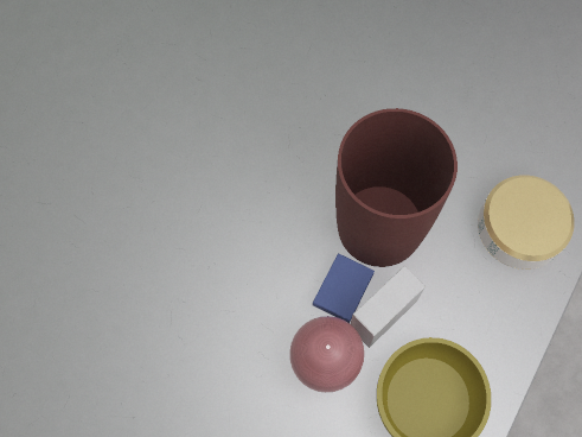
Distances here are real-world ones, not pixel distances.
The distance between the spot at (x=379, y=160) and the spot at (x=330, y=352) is 17.9 centimetres.
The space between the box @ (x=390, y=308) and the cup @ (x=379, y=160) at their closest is 1.3 centimetres.
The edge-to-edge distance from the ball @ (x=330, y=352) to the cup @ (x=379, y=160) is 6.2 centimetres.
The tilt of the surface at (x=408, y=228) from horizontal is 89 degrees.
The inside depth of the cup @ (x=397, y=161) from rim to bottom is 14.5 centimetres.
